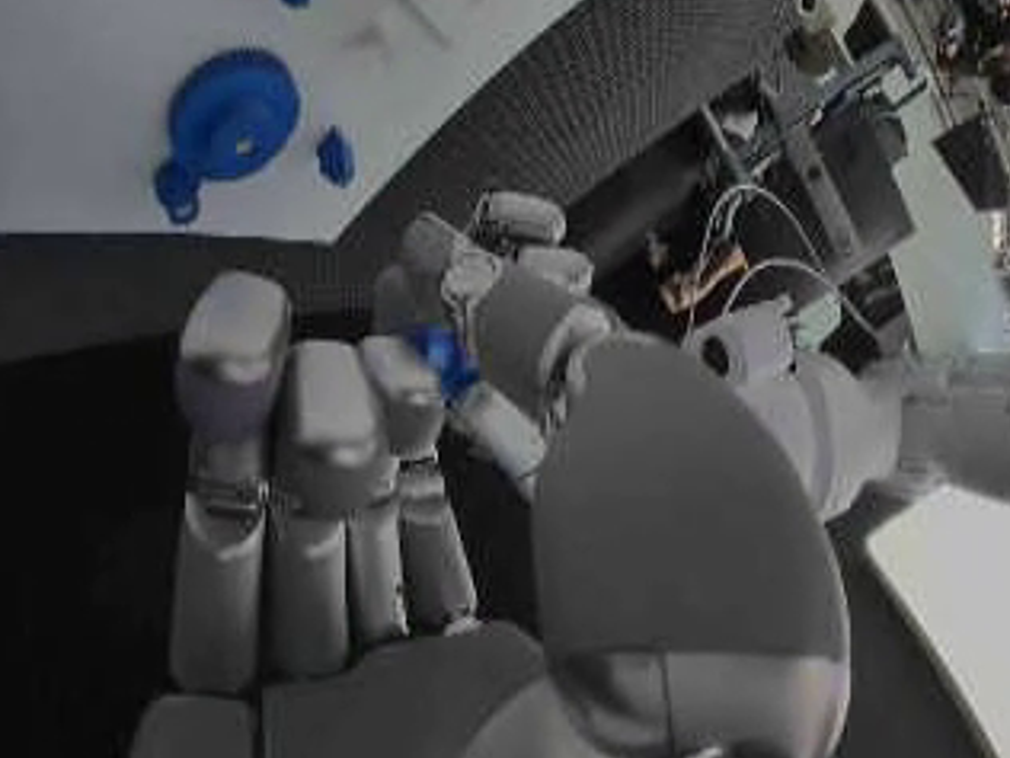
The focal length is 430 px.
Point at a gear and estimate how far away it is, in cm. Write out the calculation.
Pixel: (234, 110)
Edge pixels: (233, 49), (233, 180)
Size in the image = 180 - 49 = 131 px
Physical size ≈ 4.9 cm
Depth = focal length * physical size / size in the image = 430 * 4.9 / 131 = 16.1 cm
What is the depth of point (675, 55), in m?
0.376
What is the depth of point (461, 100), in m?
0.276
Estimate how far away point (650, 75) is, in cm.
39.0
